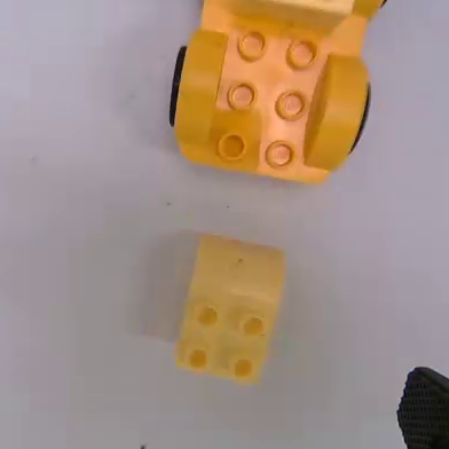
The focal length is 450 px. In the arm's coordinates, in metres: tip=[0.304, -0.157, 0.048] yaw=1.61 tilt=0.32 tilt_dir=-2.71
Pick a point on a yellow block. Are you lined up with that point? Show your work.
Yellow block: at (233, 308)
Spot straight below the gripper: (209, 308)
Gap right in the image: about 0.008 m
Gap up in the image: about 0.000 m
Image right, in the arm's axes = (cos(yaw), sin(yaw)) = (cos(1.61), sin(1.61)) = (-0.039, 0.999)
Image up, in the arm's axes = (-sin(yaw), cos(yaw)) = (-0.999, -0.039)
Move = gap right * image right + gap up * image up = 0.008 * (-0.039, 0.999) + 0.000 * (-0.999, -0.039) = (0.000, 0.008) m
Target = tip + move = (0.304, -0.157) + (0.000, 0.008) = (0.304, -0.149) m
Length of the move = sqrt(0.000^2 + 0.008^2) = 0.008 m
Lined up (within 0.02 m)? 0.008 < 0.02, so yes
